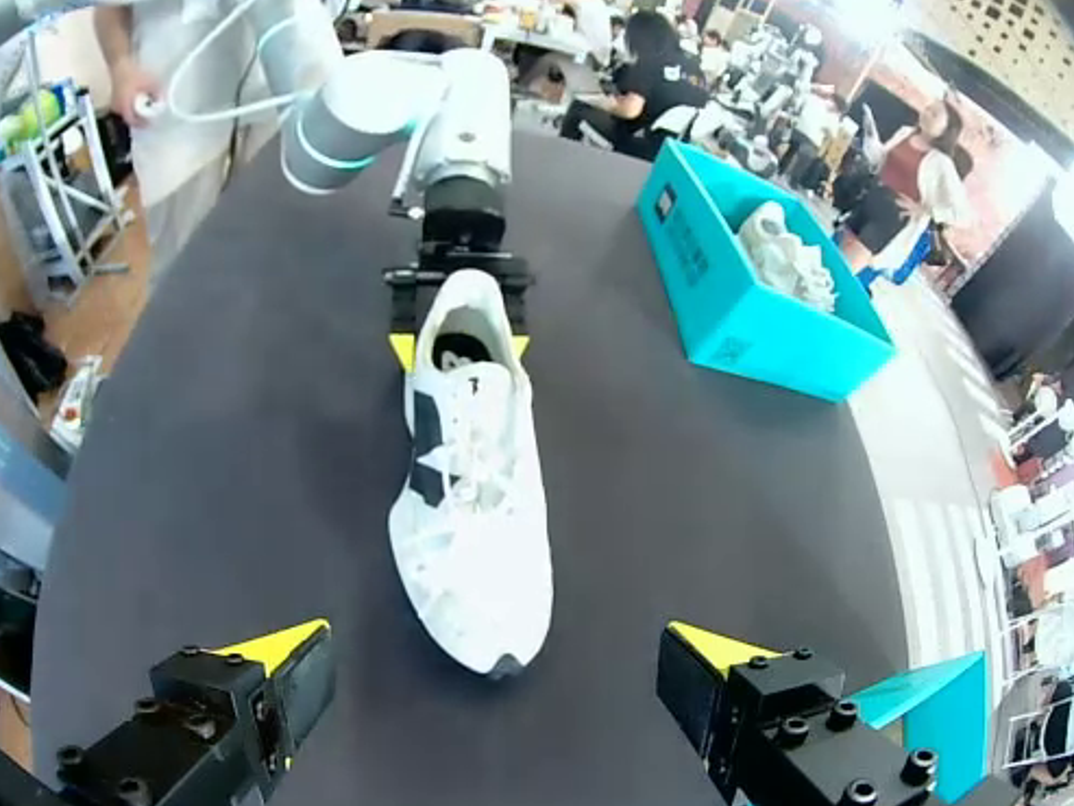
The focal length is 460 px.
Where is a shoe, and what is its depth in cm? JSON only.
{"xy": [471, 543], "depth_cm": 28.1}
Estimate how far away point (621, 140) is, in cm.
148.9
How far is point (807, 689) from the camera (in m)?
0.06
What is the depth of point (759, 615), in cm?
37.7
